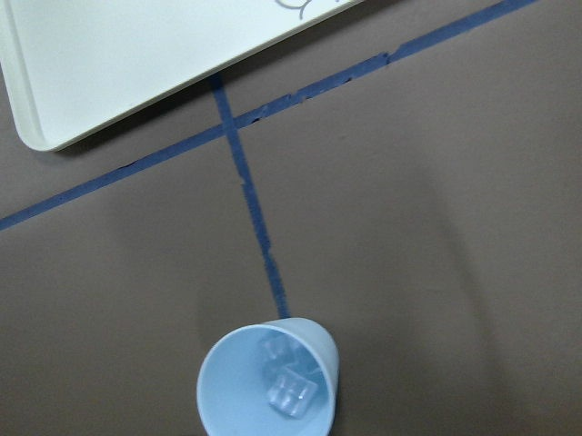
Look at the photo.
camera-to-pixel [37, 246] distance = 375 mm
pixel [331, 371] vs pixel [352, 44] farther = Pixel [352, 44]
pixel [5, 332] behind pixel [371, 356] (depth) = 83 mm
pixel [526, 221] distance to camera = 276 mm
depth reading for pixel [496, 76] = 284 mm
